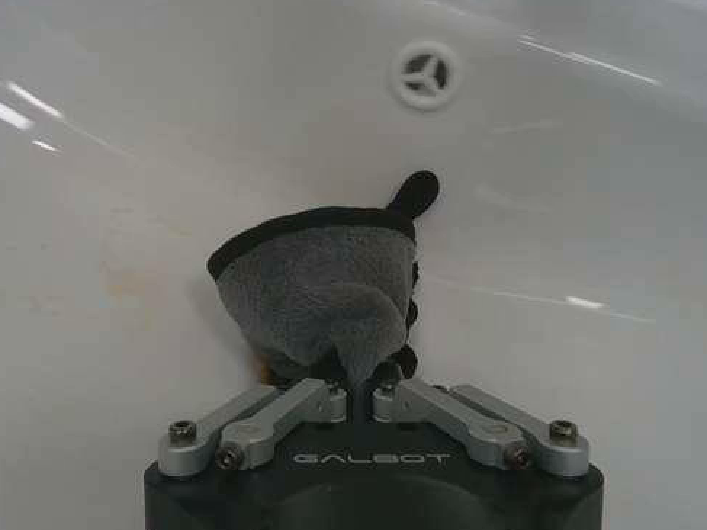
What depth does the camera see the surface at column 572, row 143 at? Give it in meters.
0.228 m.
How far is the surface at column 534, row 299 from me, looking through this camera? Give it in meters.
0.259 m.
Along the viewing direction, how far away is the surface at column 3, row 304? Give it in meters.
0.225 m.
